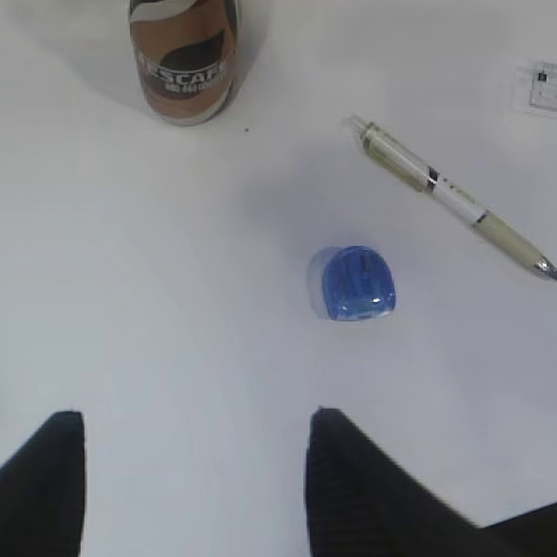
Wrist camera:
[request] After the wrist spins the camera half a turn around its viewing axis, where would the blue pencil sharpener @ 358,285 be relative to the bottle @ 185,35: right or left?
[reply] left
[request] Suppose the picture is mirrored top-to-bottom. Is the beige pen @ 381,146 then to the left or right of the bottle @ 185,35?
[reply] right
